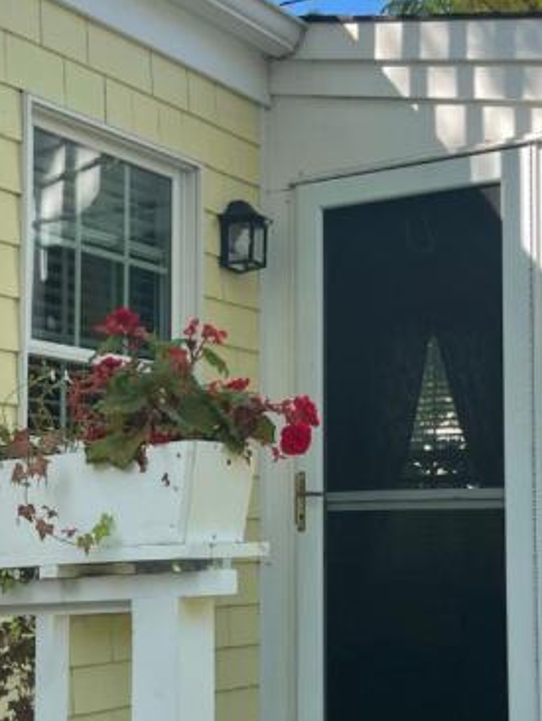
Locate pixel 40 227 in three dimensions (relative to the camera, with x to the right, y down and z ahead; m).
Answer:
(-0.61, -0.35, 3.60)

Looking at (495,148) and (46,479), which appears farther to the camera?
(495,148)

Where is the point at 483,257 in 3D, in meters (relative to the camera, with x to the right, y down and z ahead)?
(0.63, -0.30, 3.94)

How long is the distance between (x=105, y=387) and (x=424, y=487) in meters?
2.09

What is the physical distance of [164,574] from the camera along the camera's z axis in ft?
6.38

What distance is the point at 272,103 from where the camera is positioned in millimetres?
4416

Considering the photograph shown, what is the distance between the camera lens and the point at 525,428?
149 inches

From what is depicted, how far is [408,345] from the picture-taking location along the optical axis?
4.05m

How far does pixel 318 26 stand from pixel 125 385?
264cm

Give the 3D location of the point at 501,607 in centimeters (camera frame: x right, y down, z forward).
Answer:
(66, 71, 375)

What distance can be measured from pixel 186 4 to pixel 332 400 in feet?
4.12

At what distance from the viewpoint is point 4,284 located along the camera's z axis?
340 centimetres

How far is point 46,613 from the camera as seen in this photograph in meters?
2.11

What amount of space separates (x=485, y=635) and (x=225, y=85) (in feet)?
6.15

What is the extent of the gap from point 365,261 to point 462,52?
26.8 inches

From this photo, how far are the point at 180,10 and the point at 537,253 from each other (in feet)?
4.19

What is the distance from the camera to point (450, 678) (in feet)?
12.5

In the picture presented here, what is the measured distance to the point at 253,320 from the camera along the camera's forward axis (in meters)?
4.26

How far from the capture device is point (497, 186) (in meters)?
3.95

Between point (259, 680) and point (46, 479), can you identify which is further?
point (259, 680)

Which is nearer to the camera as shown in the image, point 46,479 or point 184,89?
point 46,479
